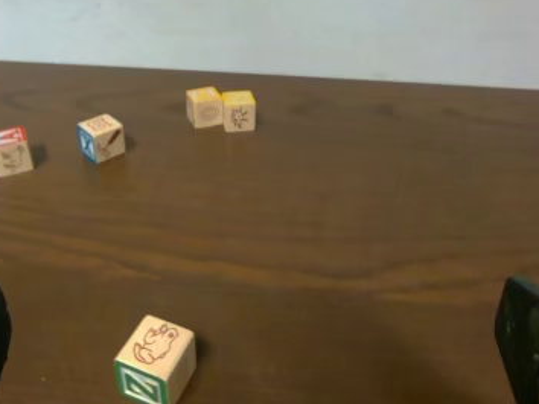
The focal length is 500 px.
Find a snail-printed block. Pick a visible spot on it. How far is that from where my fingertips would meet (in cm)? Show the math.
Where the fingertips would meet: pixel (241, 323), depth ≈ 9.5 cm
Snail-printed block: pixel (157, 355), depth ≈ 24.2 cm
Ahead = object depth - fingertip depth = 24.2 - 9.5 = 14.7 cm
Right of the fingertips ≈ -4.1 cm
Down from the fingertips ≈ 7.1 cm
Distance = √(ahead² + right² + down²) = √(14.7² + (-4.1)² + 7.1²) = 16.8 cm
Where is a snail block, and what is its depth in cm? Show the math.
Pixel: (204, 99)
Edge pixels: (204, 87), (204, 127)
Size in the image = 127 - 87 = 40 px
True size ≈ 3.9 cm
Depth = focal length · true size / size in the image = 500 · 3.9 / 40 = 48.8 cm
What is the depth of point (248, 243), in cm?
35.4
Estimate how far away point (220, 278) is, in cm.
32.5
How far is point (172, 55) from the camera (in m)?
0.604
